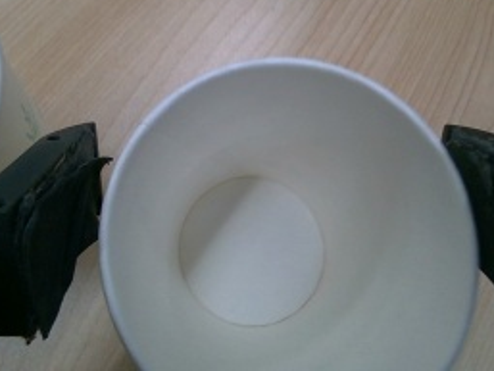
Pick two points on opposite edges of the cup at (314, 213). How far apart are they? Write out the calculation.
Actual span ≈ 7.2 cm
Opposite edges: (104, 216), (469, 212)
Span in pixels = √((469 − 104)² + (216 − 212)²) = 365 px
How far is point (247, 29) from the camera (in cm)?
18.3
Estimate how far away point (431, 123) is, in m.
0.17
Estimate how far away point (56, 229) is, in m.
0.07
